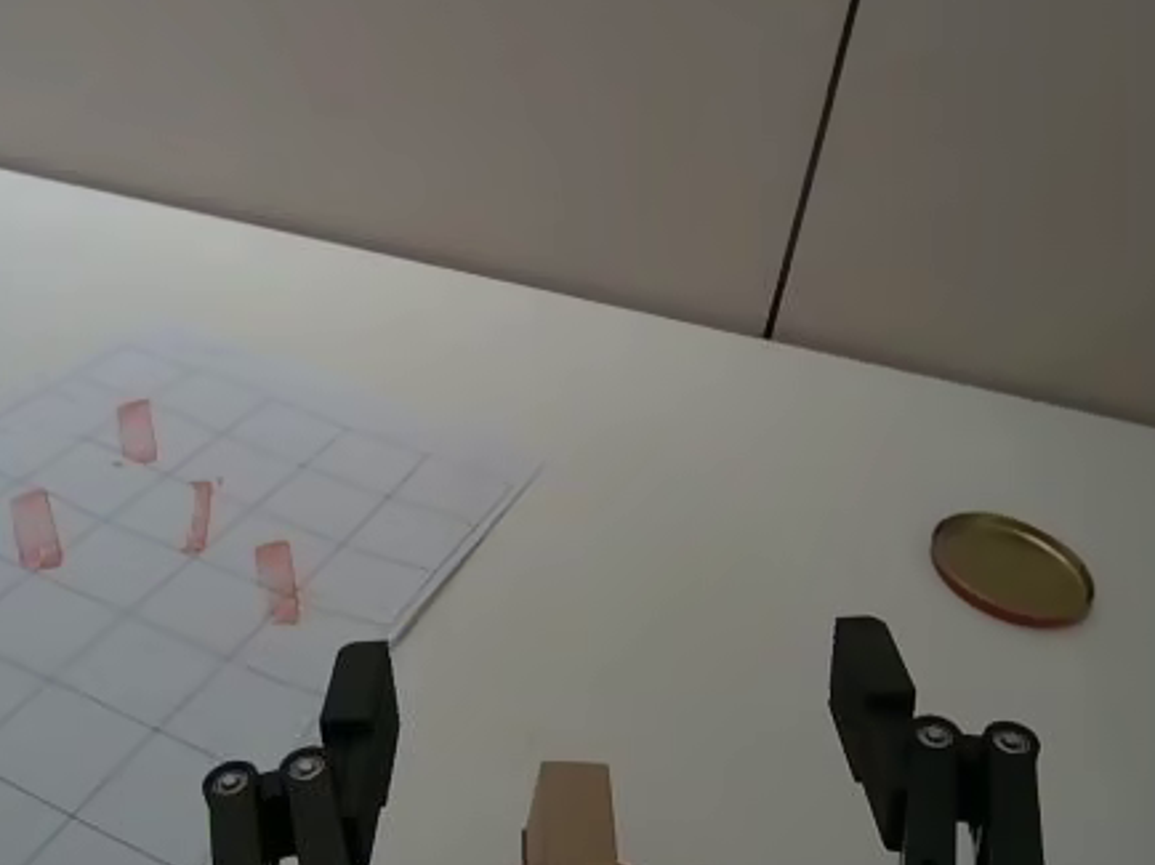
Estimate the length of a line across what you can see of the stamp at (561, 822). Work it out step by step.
Real span ≈ 2.1 cm
Endpoints: (528, 822), (613, 822)
Span in the image = 613 − 528 = 85 px
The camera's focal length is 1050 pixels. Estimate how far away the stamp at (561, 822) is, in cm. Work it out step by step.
Depth = focal length × real span / span in the image = 1050 × 2.1 / 85 = 25.9 cm
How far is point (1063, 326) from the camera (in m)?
0.522
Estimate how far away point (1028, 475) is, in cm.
46.4
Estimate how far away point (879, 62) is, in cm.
47.9
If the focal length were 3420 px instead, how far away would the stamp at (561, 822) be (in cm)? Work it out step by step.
Depth = focal length × real span / span in the image = 3420 × 2.1 / 85 = 84.5 cm
